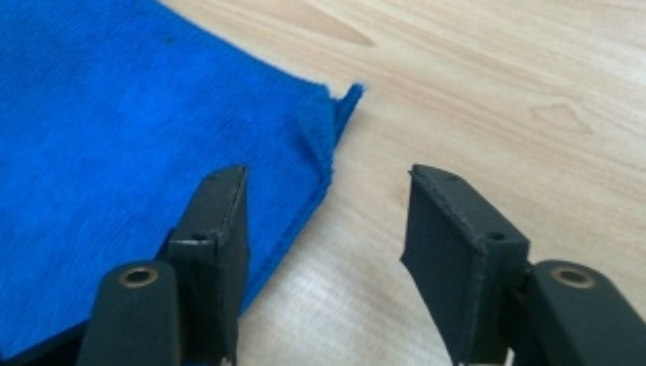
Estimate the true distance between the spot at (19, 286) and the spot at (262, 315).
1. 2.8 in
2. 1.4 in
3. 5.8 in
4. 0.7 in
1. 2.8 in
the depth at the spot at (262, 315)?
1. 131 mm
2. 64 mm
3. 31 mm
1. 131 mm
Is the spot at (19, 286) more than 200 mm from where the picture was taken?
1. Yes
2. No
2. No
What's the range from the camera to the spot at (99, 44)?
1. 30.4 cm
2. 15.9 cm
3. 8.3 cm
2. 15.9 cm
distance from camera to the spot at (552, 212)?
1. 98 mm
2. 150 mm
2. 150 mm
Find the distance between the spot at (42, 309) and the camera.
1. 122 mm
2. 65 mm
1. 122 mm
